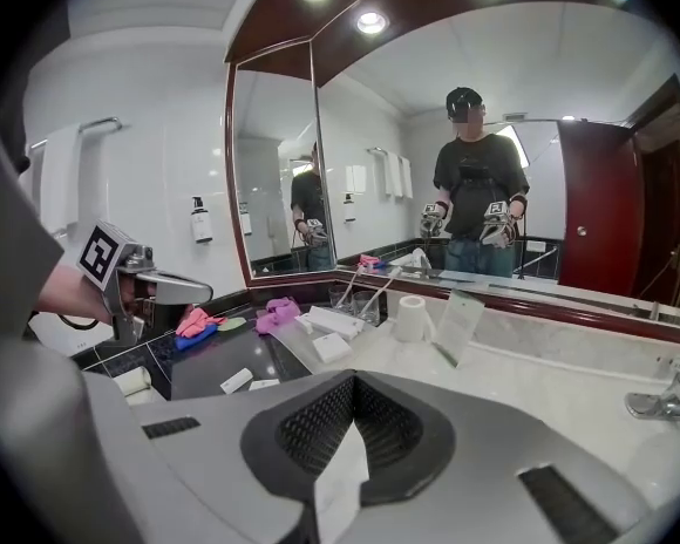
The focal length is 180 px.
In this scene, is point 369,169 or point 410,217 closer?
point 369,169

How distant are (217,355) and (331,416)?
0.533 metres

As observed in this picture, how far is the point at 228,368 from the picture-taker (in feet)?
1.262

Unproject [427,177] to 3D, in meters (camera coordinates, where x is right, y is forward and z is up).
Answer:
(0.824, 1.476, 0.922)

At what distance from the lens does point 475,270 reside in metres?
0.833

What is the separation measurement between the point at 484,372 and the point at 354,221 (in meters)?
1.066

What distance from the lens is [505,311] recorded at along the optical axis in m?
0.269

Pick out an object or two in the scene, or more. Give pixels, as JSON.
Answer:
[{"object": "white packet", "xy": [339, 488]}]

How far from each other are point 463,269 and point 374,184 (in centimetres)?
87.5

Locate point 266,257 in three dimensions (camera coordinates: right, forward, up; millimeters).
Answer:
(-309, 726, 63)

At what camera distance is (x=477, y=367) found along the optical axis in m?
0.271

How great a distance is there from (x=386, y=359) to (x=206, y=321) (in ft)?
2.107

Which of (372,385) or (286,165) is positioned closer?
(372,385)

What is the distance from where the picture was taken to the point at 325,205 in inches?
24.18

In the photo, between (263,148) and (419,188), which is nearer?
(263,148)

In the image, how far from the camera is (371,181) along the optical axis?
122.8cm

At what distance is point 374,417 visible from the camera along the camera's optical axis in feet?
0.268

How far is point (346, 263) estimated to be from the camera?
115.0cm
